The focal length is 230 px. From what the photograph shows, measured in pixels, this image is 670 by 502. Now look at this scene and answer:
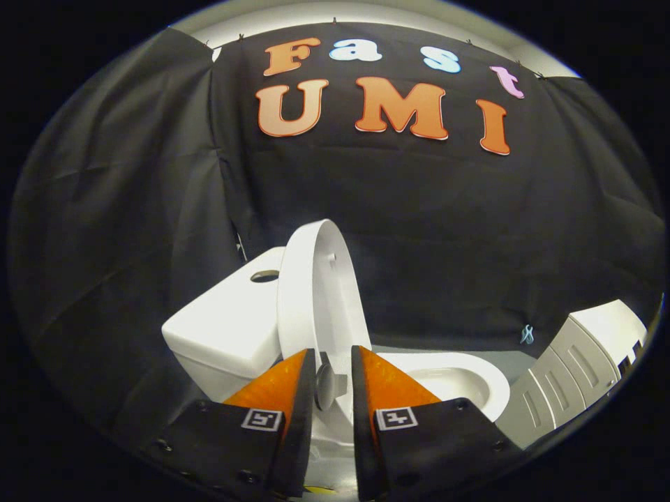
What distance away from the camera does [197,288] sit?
92.1cm

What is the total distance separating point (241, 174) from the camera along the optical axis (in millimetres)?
1004

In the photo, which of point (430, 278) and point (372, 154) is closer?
point (372, 154)

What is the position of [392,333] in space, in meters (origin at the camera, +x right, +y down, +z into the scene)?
(0.334, 0.547, 1.216)

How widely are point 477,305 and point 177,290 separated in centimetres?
147.9

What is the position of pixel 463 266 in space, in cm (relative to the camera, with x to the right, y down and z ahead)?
(60.1, 7.9, 95.4)

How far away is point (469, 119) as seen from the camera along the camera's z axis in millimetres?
711

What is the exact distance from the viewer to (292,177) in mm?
962

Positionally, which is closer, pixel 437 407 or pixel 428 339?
pixel 437 407

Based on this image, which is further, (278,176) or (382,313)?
(382,313)

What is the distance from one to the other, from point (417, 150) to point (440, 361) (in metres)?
0.872

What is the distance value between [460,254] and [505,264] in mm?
272

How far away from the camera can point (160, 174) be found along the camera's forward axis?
2.257 ft

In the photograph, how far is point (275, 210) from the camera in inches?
41.41

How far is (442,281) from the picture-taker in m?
1.006

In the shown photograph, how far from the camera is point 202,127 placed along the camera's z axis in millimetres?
786

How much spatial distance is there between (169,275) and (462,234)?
1300 millimetres
